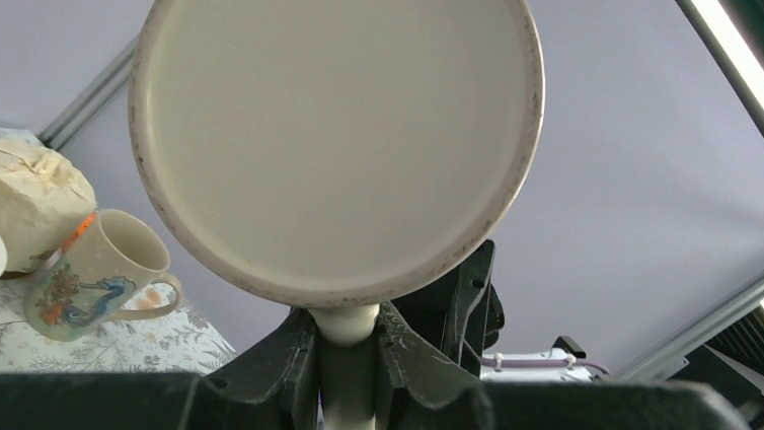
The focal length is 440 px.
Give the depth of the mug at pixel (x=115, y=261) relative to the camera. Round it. Approx. 45 centimeters.
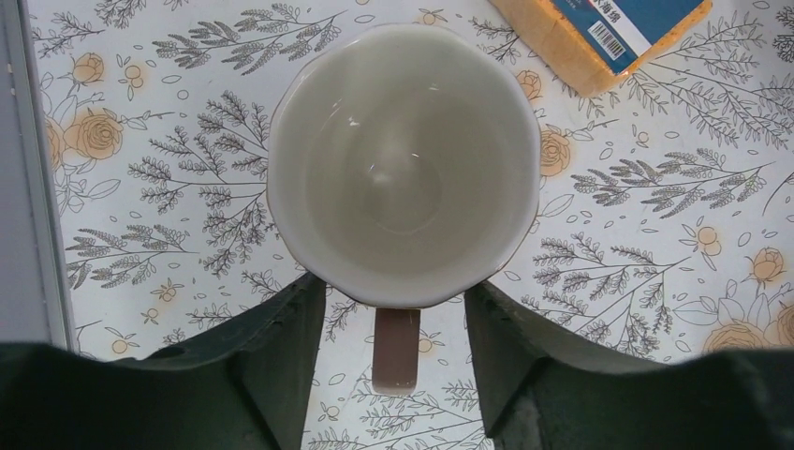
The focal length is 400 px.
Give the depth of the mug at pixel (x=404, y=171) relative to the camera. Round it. Approx. 14 centimeters.
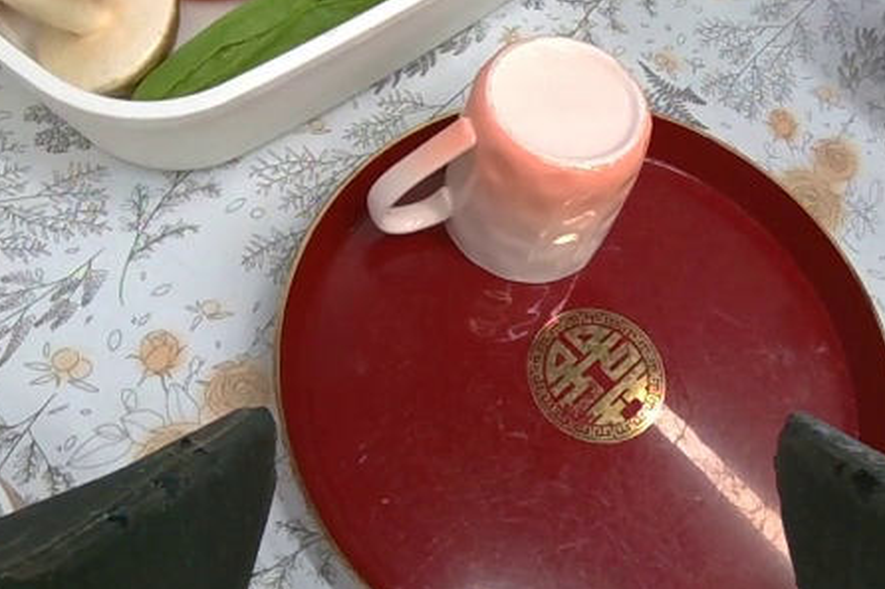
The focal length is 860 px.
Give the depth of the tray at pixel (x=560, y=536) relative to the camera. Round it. Approx. 38 centimeters.
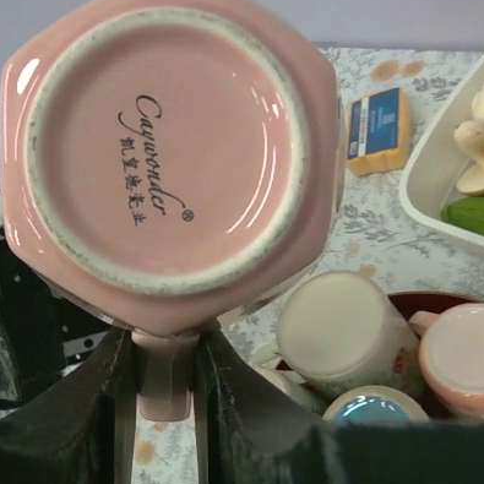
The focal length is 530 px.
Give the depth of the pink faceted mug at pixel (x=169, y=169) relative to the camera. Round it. Approx. 9 centimeters.
